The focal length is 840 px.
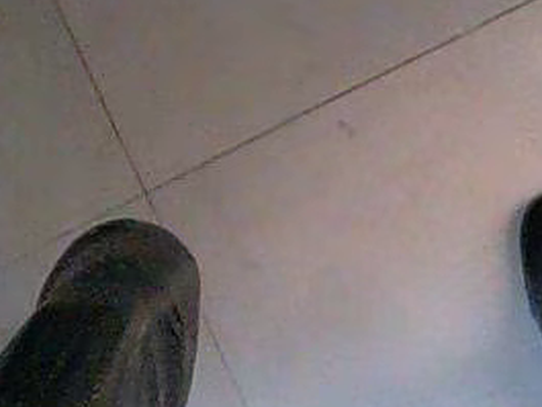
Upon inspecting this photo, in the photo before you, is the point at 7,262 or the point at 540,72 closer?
the point at 540,72

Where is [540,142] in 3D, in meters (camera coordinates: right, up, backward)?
(0.209, 0.048, -0.622)

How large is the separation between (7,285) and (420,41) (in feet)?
1.369

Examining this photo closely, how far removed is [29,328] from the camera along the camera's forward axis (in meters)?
0.078

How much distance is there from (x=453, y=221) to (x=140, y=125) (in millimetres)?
272

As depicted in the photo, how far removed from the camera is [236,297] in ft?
2.299

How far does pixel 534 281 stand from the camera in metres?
0.599

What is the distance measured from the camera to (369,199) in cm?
66.3

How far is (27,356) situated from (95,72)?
2.188 feet

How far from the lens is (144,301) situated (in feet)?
0.270

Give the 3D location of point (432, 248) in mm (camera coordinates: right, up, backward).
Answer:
(130, -36, -651)

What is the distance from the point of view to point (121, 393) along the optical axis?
0.237ft

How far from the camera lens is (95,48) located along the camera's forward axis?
715mm

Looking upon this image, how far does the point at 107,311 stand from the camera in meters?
0.079

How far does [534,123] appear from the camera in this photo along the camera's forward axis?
62.2 cm

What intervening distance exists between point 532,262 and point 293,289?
7.77 inches

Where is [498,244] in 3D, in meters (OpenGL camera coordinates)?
(0.180, -0.032, -0.636)

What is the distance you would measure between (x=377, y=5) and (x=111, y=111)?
240mm

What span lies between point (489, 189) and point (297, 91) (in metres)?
0.173

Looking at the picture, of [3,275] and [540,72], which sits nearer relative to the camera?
[540,72]
